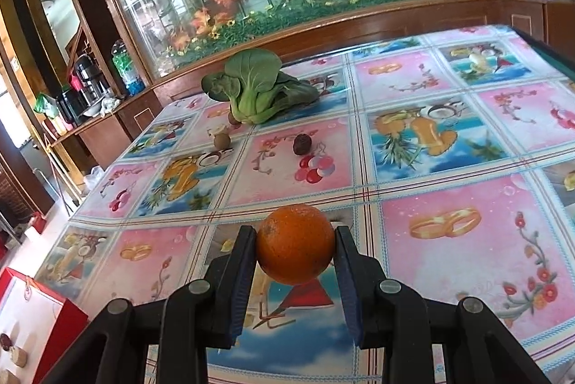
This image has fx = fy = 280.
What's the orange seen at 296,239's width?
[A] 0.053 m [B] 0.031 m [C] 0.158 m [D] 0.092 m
[B] 0.031 m
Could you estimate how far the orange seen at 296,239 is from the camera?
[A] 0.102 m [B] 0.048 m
[A] 0.102 m
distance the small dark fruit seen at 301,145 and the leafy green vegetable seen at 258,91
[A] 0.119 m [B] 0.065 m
[A] 0.119 m
